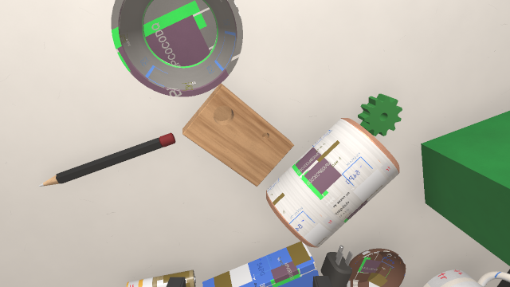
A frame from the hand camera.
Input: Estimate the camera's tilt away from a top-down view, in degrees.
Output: 24 degrees
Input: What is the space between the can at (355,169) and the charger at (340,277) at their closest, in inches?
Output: 2 inches
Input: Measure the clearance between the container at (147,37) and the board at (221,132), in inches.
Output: 1 inch
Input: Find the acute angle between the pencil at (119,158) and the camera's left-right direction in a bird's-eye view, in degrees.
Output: 17 degrees
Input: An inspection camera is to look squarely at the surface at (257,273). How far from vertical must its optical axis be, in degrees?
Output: 90 degrees
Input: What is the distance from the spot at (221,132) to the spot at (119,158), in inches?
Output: 4 inches
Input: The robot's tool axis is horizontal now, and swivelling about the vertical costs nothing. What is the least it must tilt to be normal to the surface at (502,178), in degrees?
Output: 0 degrees
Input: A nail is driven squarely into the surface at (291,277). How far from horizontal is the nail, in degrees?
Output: 89 degrees
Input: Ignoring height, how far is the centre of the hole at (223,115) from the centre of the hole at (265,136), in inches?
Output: 2 inches
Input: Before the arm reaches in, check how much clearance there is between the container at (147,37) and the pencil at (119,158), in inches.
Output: 2 inches
